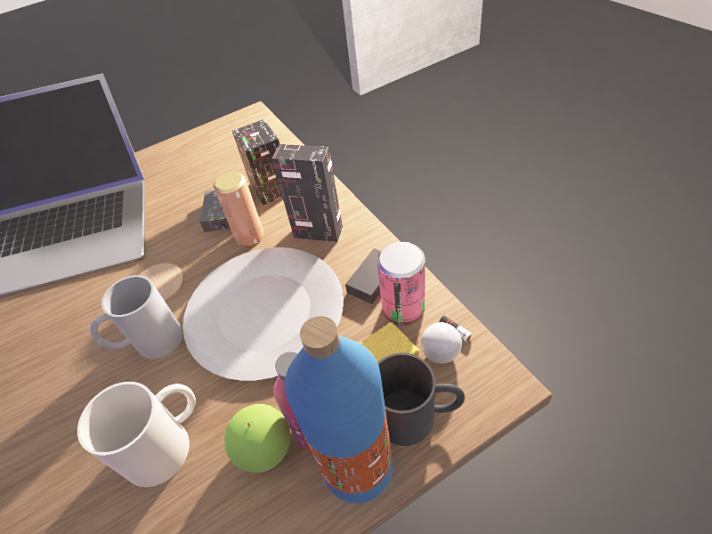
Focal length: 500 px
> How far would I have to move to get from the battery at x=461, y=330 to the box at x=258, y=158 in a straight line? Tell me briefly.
Around 46.8 cm, point to point.
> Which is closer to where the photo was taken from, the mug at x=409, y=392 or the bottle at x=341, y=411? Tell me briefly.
Pretty sure it's the bottle.
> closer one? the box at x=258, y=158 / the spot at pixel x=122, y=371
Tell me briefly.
That would be the spot at pixel x=122, y=371.
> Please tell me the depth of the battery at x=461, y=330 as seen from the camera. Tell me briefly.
Roughly 72.7 cm.
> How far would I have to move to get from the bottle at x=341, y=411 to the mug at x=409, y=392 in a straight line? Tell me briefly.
The distance is about 28.0 cm.
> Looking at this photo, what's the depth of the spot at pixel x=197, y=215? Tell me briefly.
Roughly 97.2 cm from the viewpoint.
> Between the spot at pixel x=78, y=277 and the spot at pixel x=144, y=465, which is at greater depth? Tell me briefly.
The spot at pixel x=78, y=277, I'd say.
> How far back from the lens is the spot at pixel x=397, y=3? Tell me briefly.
About 236.6 cm.
